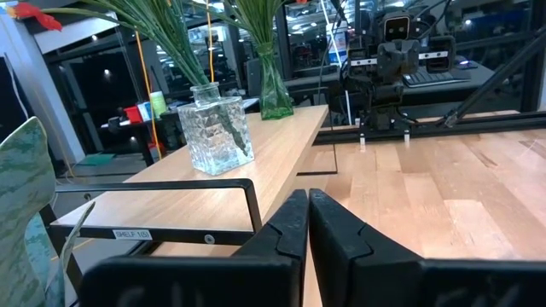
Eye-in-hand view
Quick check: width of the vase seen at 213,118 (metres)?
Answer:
Approx. 0.064m.
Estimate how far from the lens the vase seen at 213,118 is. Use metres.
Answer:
Approx. 0.264m.
